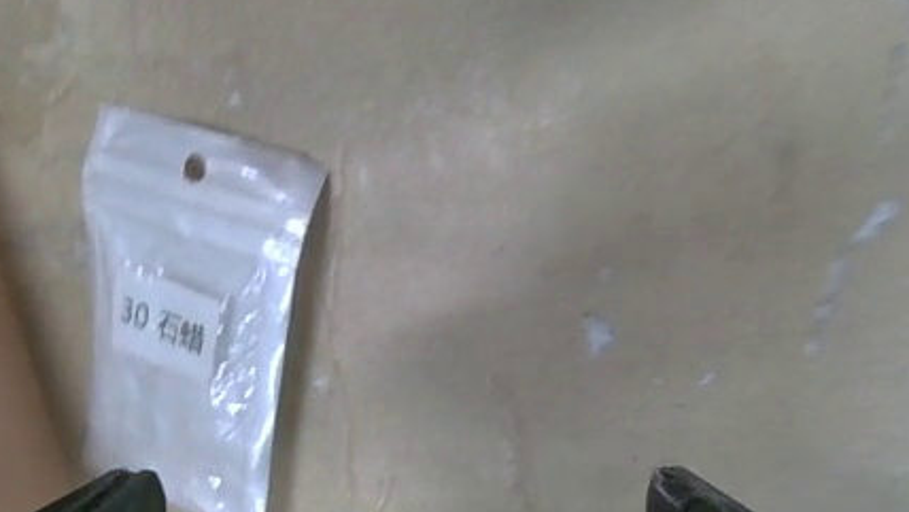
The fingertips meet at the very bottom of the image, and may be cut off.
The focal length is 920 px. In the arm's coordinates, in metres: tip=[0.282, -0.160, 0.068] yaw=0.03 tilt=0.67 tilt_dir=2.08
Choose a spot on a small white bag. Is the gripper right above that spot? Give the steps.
Small white bag: at (200, 198)
Where the gripper would land: (491, 400)
Error right in the image ≈ -0.065 m
Error up in the image ≈ 0.041 m
Image right, in the arm's axes = (cos(yaw), sin(yaw)) = (cos(0.03), sin(0.03)) = (1.000, 0.030)
Image up, in the arm's axes = (-sin(yaw), cos(yaw)) = (-0.030, 1.000)
Move = error right · image right + error up · image up = -0.065 · (1.000, 0.030) + 0.041 · (-0.030, 1.000) = (-0.066, 0.039) m
Target = tip + move = (0.282, -0.160) + (-0.066, 0.039) = (0.216, -0.121) m
Length of the move = √((-0.066)² + 0.039²) = 0.077 m
Lined up (within 0.02 m)? 0.077 ≥ 0.02, so no
